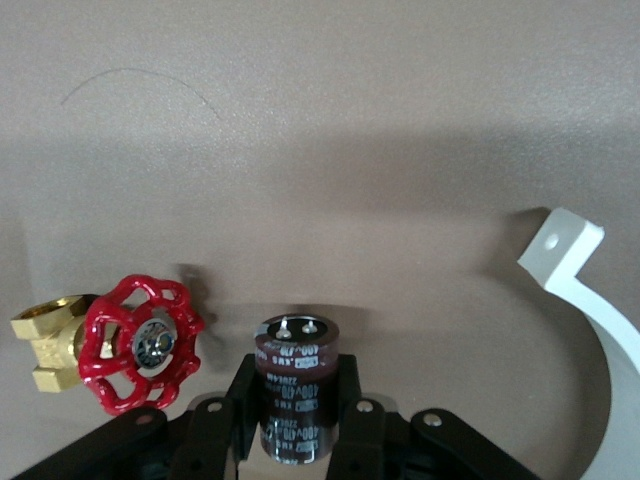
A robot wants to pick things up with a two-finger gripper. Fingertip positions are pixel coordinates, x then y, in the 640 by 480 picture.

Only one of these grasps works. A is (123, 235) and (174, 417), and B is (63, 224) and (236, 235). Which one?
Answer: A

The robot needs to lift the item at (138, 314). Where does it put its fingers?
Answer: [[128, 225], [184, 423]]

